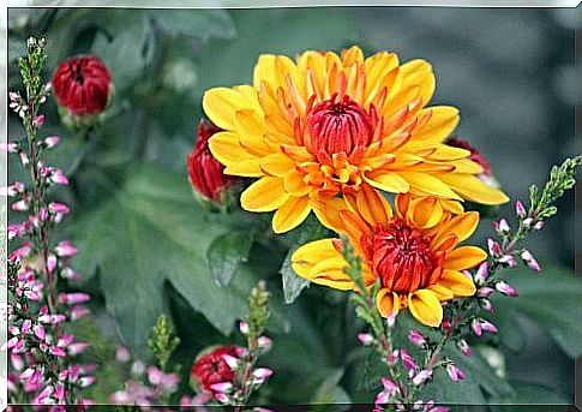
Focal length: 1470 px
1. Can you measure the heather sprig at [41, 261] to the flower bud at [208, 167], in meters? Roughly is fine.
0.04
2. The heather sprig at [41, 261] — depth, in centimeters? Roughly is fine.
33
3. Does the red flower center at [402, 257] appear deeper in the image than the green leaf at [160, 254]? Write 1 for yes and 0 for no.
0
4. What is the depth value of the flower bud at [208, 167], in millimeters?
323
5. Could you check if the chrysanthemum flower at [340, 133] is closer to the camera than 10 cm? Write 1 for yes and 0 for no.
0
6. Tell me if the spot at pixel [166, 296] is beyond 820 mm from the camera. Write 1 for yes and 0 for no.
0
